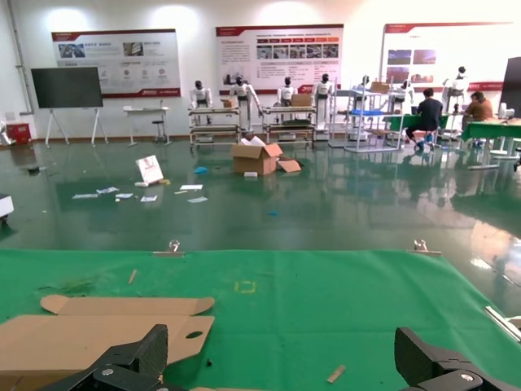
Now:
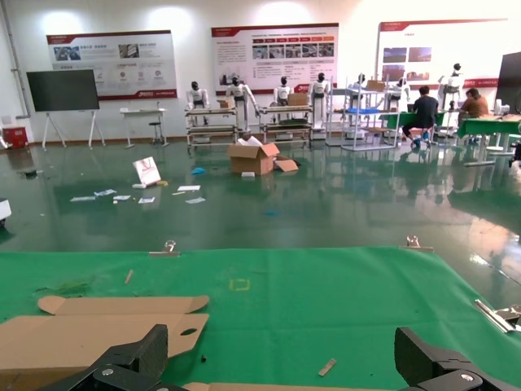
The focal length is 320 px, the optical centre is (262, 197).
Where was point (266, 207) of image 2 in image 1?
[268, 207]
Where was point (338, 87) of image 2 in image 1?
[342, 88]
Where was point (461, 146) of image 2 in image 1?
[465, 149]
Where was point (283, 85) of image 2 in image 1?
[287, 85]
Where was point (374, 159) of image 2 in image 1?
[377, 161]
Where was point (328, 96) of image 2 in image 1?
[332, 97]
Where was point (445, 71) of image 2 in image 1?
[450, 74]
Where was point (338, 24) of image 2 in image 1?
[343, 25]
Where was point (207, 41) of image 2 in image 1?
[212, 41]
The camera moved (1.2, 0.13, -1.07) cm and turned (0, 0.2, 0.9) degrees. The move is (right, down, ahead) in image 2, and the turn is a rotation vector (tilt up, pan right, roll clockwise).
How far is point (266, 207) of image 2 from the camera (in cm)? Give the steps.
Same point in image 1: (268, 207)
Lens distortion: small
Without the rotation = (268, 207) rotated by (0, -0.2, -0.9) degrees = (267, 207)
Shift in x = 267 - 266 = 1 px, too small to triangulate
Depth ≈ 356.5 cm
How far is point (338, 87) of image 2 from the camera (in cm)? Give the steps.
Same point in image 1: (342, 88)
Lens distortion: small
Without the rotation = (342, 88) rotated by (0, -0.2, -0.9) degrees = (339, 87)
Shift in x = 339 - 338 = 1 px, too small to triangulate
Depth ≈ 685.7 cm
